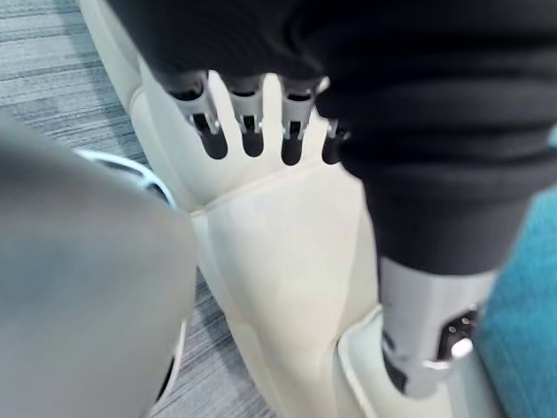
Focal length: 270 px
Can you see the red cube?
nope
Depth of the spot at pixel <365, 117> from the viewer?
0.05 meters
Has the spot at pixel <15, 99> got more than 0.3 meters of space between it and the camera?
yep
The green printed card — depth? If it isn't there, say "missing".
missing
